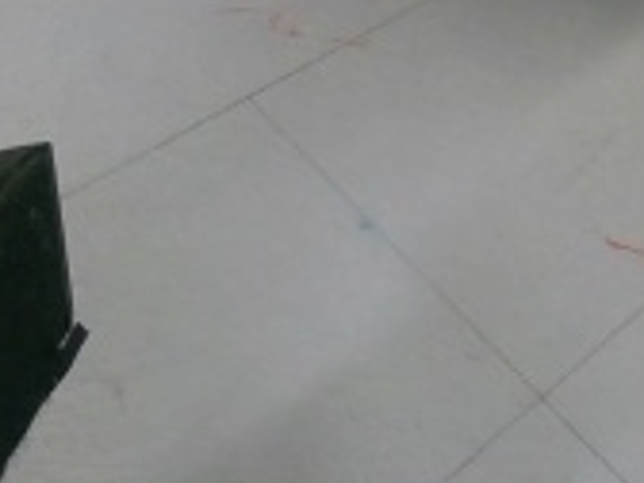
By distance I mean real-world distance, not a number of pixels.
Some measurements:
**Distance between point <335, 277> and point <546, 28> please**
9.3 cm

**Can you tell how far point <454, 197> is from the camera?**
18.1 cm

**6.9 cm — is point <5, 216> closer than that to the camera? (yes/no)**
no

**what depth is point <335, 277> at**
16.7 cm

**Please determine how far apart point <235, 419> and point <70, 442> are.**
2.9 cm

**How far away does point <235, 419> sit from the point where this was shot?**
15.0 cm

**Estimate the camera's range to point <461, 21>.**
21.1 cm

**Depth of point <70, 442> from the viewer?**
14.5 cm

